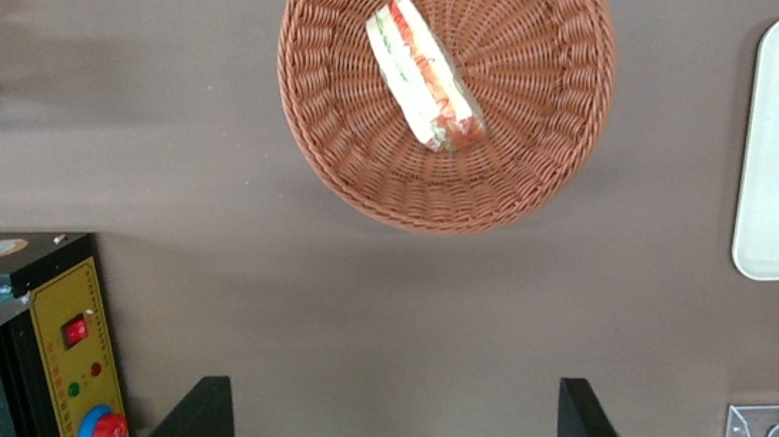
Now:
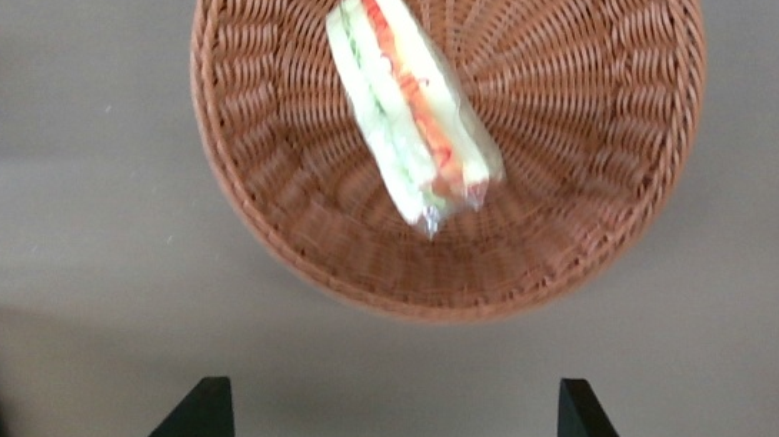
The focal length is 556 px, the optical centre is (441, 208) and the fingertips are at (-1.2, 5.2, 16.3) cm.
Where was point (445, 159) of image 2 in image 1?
[445, 104]
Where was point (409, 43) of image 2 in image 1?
[422, 36]
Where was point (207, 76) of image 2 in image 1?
[289, 59]
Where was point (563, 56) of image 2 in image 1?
[525, 49]
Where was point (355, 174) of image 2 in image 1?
[382, 132]
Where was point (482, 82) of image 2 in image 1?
[470, 66]
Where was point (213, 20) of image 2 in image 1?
[295, 23]
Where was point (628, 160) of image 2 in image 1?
[570, 119]
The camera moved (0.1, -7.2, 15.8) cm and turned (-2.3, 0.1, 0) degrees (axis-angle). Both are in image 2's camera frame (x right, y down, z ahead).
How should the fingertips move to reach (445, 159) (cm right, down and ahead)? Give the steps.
Same point in image 1: (445, 104)
Lens distortion: small
With the camera's turn undone = (445, 104) rotated by (2.3, -0.1, 0) degrees = (444, 81)
Shift in y = 81 - 159 = -78 px
Pixels from centre = 81 - 208 = -127 px
Depth = (focal length * move down - pixels from centre * move ahead) / shift = (556 * (-7.2) - (-127) * 15.8) / (-78) = (-4003.2 - (-2006.6)) / (-78) = -1996.6 / (-78) = 25.6 cm
Right of the camera = (x - centre x) * depth / focal length = (445 - 441) * 25.6 / 556 = 0.2 cm
Down from the camera = (y - centre y) * depth / focal length = (159 - 208) * 25.6 / 556 = -2.3 cm
Offset = (right, down, depth) - fingertips = (0.2, -2.3, 25.6) - (-1.2, 5.2, 16.3) = (1.4, -7.5, 9.3) cm
Would closing now pinch that exact spot? no
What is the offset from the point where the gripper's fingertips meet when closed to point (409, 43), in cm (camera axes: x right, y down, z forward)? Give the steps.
Same point in image 1: (422, 36)
Lens distortion: small
With the camera's turn undone = (422, 36) rotated by (2.3, -0.1, 0) degrees = (421, 11)
Shift in y = 11 - 43 = -32 px
Pixels from centre = 11 - 208 = -197 px
Depth = (focal length * move down - pixels from centre * move ahead) / shift = (556 * (-7.2) - (-197) * 15.8) / (-32) = (-4003.2 - (-3112.6)) / (-32) = -890.6 / (-32) = 27.8 cm
Right of the camera = (x - centre x) * depth / focal length = (409 - 441) * 27.8 / 556 = -1.6 cm
Down from the camera = (y - centre y) * depth / focal length = (43 - 208) * 27.8 / 556 = -8.2 cm
Offset = (right, down, depth) - fingertips = (-1.6, -8.2, 27.8) - (-1.2, 5.2, 16.3) = (-0.4, -13.4, 11.5) cm
Would closing now pinch that exact spot? no
